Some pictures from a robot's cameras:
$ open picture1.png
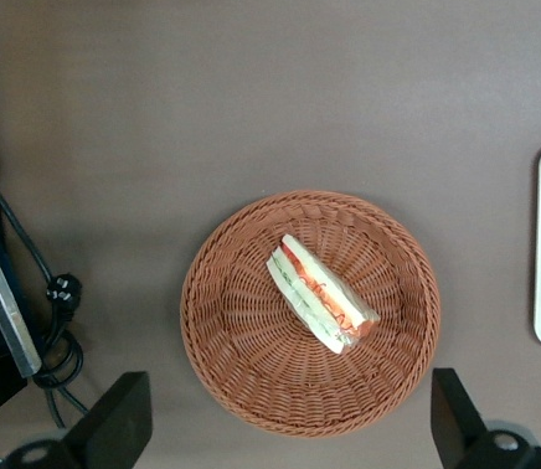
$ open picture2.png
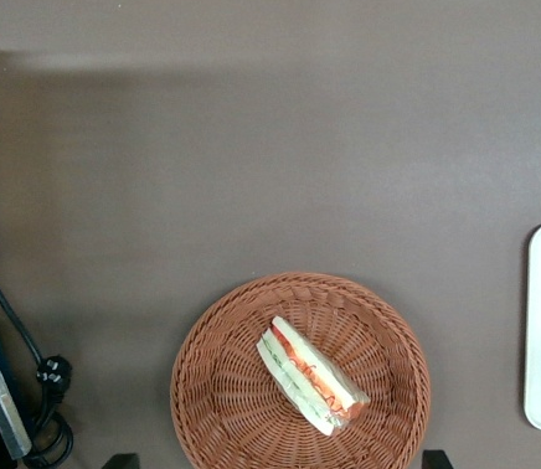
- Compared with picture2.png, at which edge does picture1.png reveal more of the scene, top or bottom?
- Bottom
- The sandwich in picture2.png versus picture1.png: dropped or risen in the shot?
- Dropped
